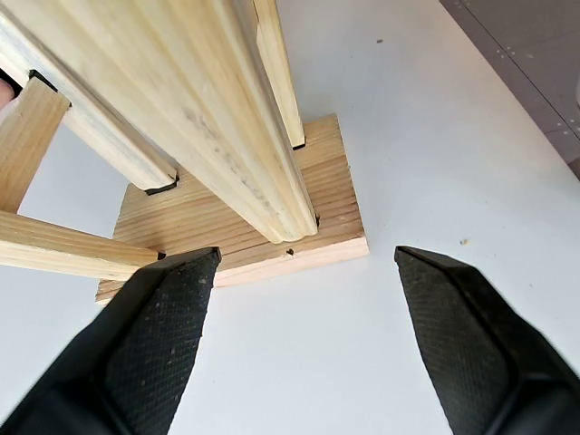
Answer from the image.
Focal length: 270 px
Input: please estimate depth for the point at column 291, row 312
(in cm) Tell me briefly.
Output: Maybe 19.9cm.
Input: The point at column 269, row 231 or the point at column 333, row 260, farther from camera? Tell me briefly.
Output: The point at column 333, row 260 is more distant.
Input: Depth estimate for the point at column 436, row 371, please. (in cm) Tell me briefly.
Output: Roughly 7.3cm from the viewpoint.
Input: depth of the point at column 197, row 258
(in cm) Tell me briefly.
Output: Somewhere near 8.5cm.
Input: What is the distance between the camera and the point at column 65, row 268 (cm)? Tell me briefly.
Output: It's about 16.9cm away.
